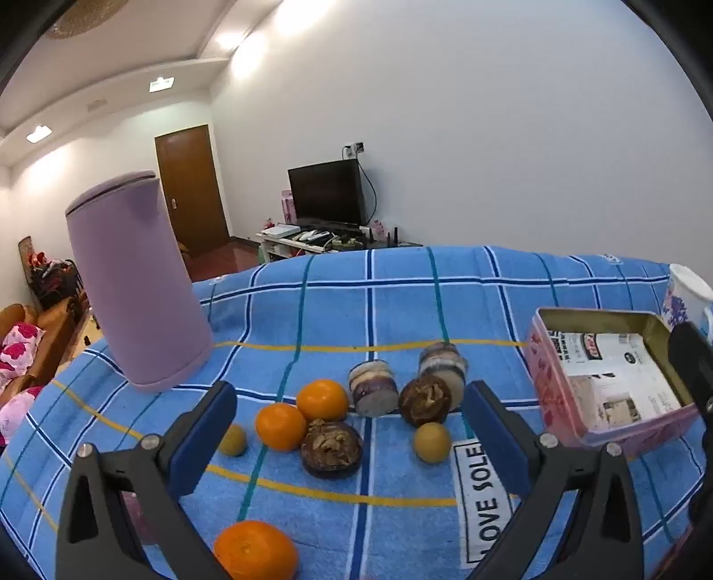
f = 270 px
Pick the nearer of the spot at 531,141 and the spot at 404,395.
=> Looks like the spot at 404,395.
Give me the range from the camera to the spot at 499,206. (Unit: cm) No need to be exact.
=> Maybe 113 centimeters.
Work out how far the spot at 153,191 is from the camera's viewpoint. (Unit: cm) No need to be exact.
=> Depth: 20 centimeters.
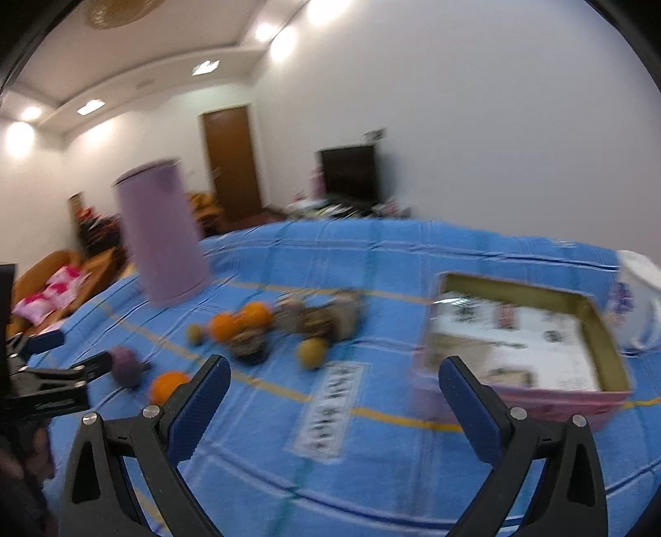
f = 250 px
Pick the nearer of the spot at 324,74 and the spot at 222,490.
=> Looks like the spot at 222,490.
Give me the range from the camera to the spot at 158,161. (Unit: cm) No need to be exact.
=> Maybe 28 centimeters.
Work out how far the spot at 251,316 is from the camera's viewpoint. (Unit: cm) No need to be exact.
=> Depth: 27 centimeters.
